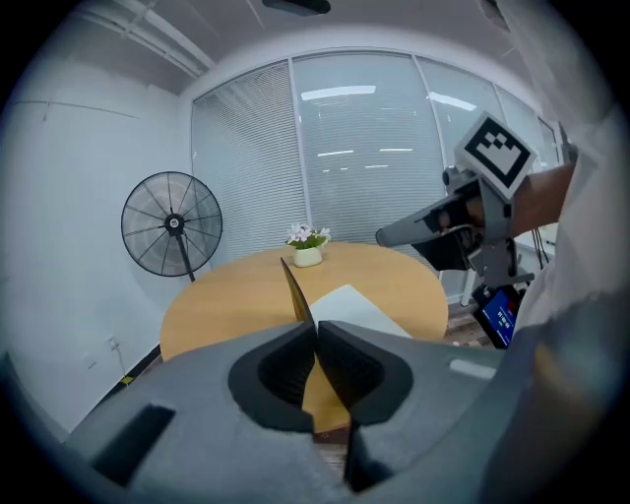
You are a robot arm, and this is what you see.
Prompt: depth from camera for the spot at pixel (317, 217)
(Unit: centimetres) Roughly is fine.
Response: 111

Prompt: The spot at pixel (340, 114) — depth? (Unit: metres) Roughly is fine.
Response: 0.87

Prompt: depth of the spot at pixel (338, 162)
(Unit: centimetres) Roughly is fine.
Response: 98

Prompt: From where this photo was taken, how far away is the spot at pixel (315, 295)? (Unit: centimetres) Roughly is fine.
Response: 41

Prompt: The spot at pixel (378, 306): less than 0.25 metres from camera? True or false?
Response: false

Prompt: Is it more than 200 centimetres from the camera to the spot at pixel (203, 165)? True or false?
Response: false

